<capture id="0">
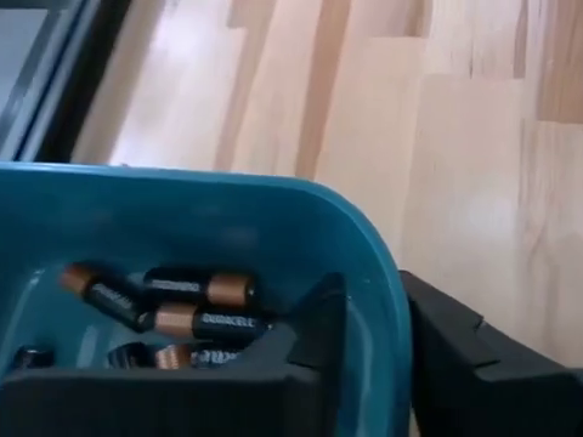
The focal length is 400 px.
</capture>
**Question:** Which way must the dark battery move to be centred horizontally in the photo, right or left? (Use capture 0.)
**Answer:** Right

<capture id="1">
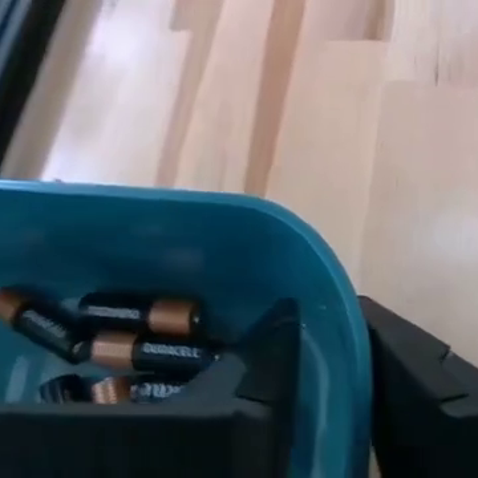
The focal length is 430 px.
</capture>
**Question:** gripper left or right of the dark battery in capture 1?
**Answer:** Right

